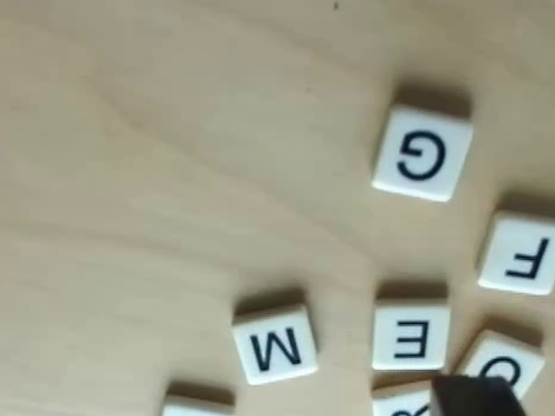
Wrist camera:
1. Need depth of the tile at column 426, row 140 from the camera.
0.186 m.
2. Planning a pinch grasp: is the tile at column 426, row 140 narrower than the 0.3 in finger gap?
No.
